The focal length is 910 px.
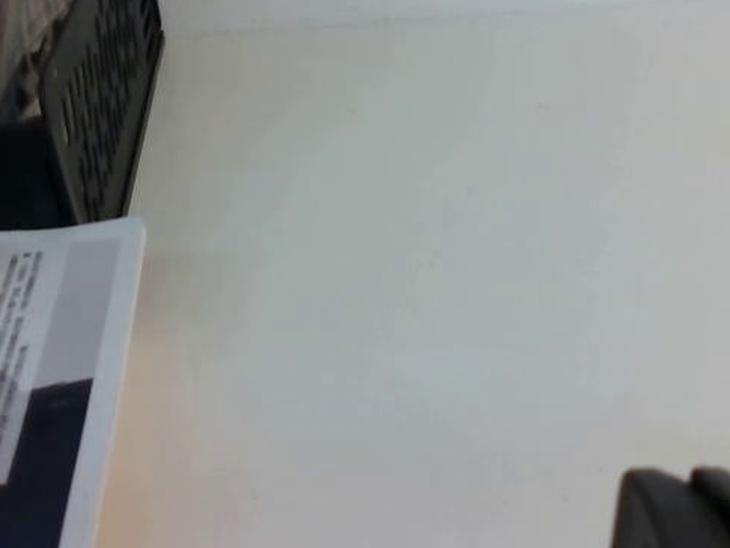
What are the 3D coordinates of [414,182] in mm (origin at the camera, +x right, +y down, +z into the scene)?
(24, -44, 441)

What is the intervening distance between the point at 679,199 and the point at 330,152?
6.56 inches

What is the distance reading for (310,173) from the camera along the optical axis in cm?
45.0

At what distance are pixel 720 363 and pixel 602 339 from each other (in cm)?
4.1

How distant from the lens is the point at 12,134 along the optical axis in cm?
31.3

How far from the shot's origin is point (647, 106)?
486 millimetres

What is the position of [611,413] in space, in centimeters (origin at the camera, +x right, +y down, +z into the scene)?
(8.6, 4.9, 32.5)

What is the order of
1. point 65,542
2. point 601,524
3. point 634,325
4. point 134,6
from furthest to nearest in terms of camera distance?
point 134,6 > point 634,325 > point 601,524 > point 65,542

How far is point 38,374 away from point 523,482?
0.526 feet

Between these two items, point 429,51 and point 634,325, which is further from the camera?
point 429,51

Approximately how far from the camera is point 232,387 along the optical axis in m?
0.34

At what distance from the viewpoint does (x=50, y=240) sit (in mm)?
334

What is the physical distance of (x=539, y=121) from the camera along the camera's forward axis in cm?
47.9

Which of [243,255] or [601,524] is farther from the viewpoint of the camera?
[243,255]

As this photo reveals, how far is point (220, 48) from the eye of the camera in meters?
0.56

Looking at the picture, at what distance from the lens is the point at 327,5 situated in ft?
1.87

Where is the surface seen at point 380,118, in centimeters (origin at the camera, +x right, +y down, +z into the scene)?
(0.8, -8.3, 48.9)

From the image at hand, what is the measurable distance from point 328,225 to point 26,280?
0.476 feet

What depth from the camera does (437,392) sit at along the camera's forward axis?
1.099 ft

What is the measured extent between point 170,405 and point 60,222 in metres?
0.08

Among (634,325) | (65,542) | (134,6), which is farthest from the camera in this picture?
(134,6)

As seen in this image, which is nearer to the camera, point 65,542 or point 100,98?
point 65,542

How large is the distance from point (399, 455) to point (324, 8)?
13.67 inches
